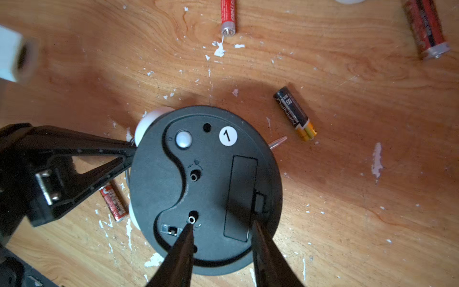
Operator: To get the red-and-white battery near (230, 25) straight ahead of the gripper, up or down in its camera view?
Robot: Should be up.
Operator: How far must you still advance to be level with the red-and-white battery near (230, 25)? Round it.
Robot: That'd be 12cm.
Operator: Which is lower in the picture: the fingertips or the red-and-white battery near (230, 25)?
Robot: In the picture, the fingertips appear lower than the red-and-white battery near (230, 25).
